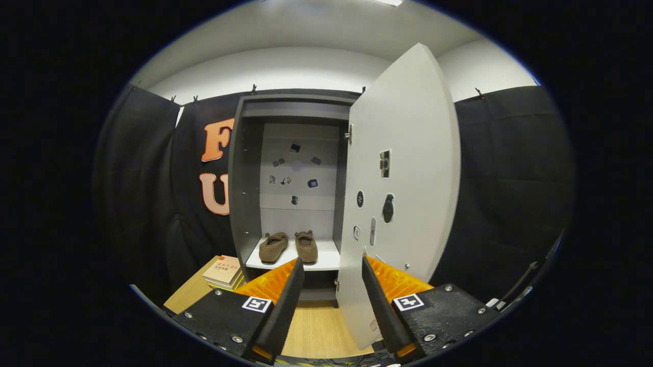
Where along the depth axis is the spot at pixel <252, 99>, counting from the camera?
It's 15.5 in away.
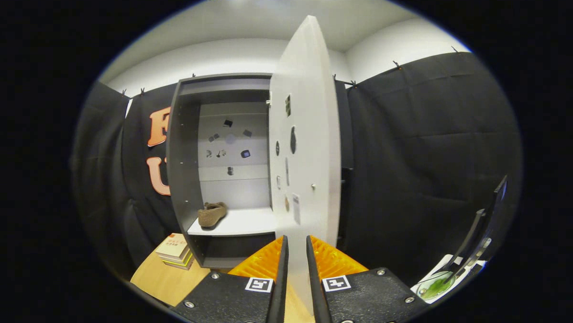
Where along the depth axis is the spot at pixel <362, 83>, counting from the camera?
It's 39.9 in away.
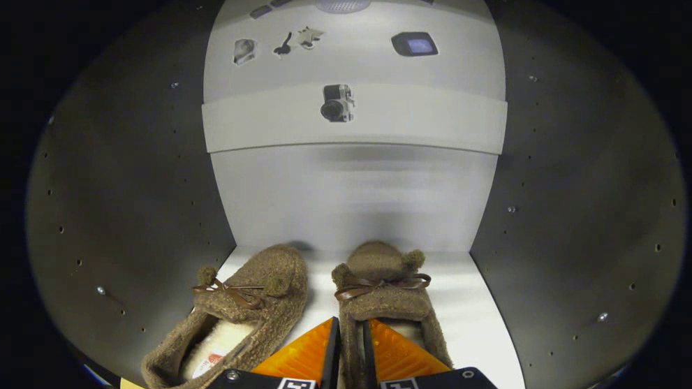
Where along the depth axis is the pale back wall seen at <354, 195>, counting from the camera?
It's 9.9 in away.
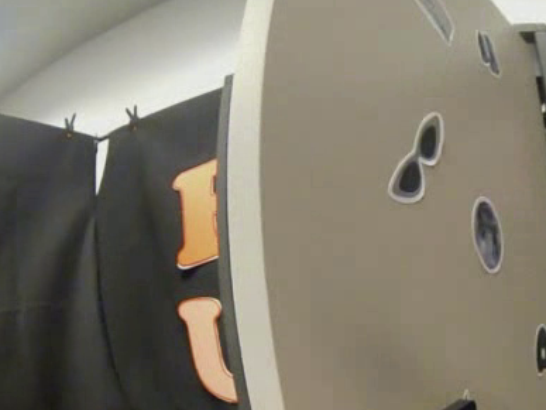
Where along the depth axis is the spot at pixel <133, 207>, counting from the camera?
It's 53.3 in away.
